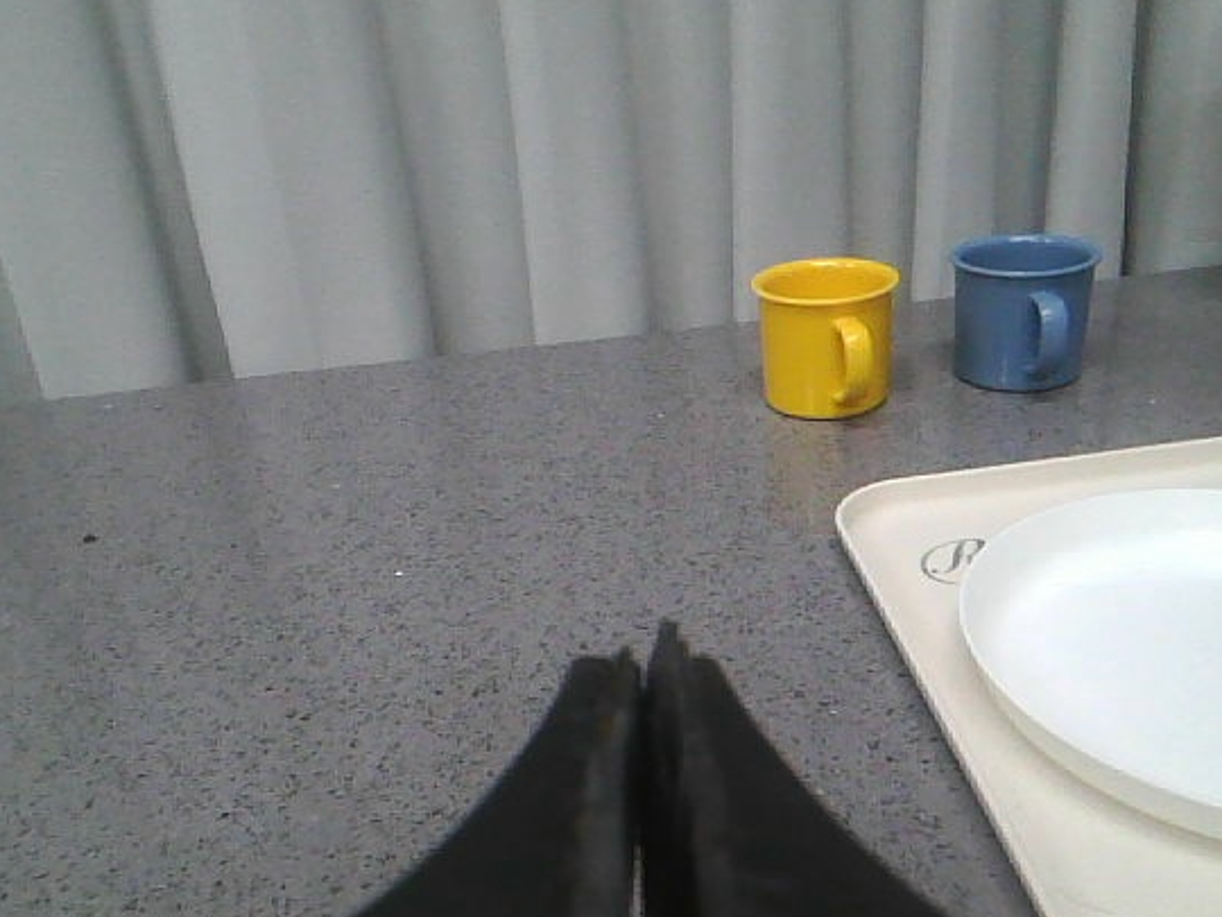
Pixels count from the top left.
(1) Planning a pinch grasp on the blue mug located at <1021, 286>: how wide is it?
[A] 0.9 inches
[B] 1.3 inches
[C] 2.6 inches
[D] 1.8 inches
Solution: C
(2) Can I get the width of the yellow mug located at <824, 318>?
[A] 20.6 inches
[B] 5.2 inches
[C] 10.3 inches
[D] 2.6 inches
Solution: D
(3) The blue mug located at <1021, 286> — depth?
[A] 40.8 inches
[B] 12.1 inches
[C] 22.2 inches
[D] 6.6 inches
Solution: C
